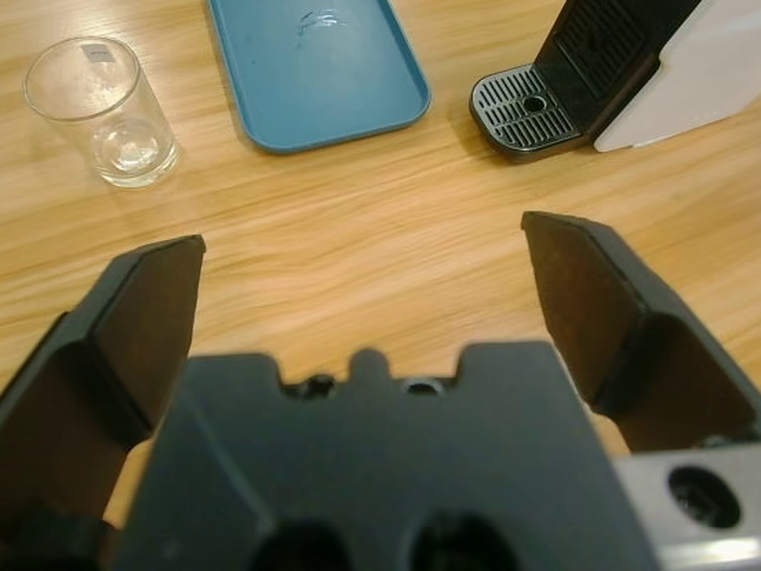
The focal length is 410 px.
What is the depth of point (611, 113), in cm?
32.1
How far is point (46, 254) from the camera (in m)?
0.304
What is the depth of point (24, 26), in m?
0.376
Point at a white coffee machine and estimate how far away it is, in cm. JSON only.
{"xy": [667, 39], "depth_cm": 25.1}
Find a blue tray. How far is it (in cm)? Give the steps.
Location: (324, 71)
Endpoints: (226, 67), (398, 21)
Size in pixels = sqrt((398 - 226)^2 + (67 - 21)^2) = 178 px
Actual size ≈ 17.2 cm
Distance = focal length * actual size / size in pixels = 410 * 17.2 / 178 = 39.6 cm
